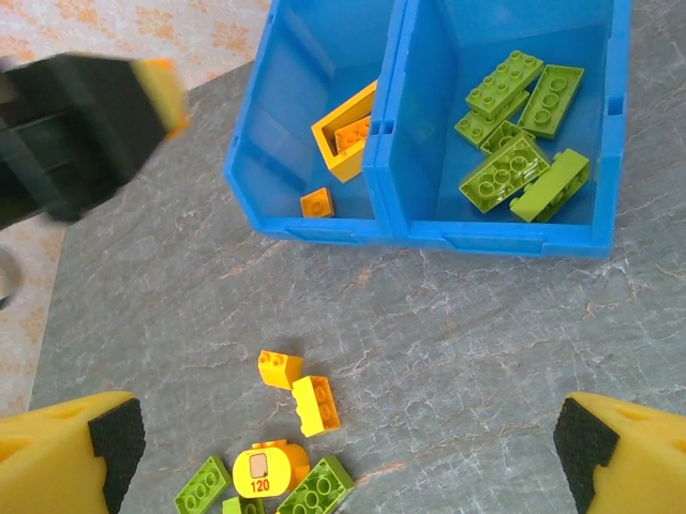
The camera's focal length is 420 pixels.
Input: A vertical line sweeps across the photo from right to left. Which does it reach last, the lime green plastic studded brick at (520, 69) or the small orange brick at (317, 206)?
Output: The small orange brick.
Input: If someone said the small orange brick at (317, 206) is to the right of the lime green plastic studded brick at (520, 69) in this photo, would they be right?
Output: No.
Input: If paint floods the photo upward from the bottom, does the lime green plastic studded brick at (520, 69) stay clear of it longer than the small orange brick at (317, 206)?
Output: Yes.
